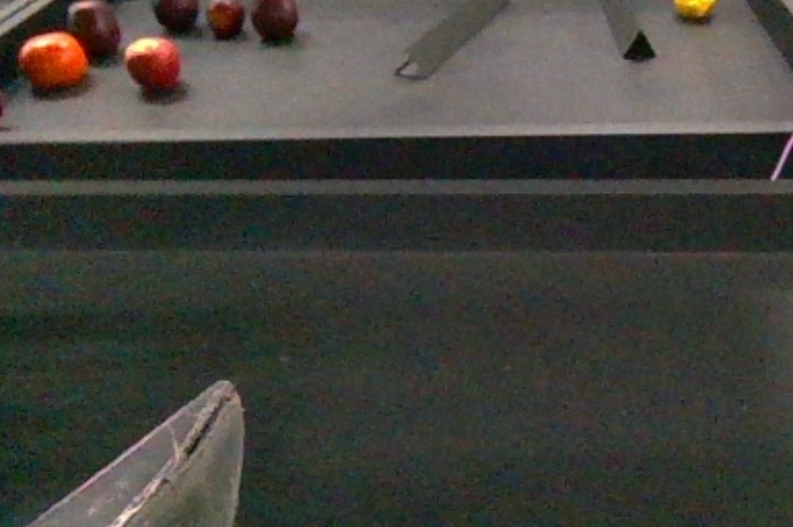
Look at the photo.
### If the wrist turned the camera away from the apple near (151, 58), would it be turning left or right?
Right

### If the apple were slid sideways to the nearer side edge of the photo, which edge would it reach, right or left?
Left

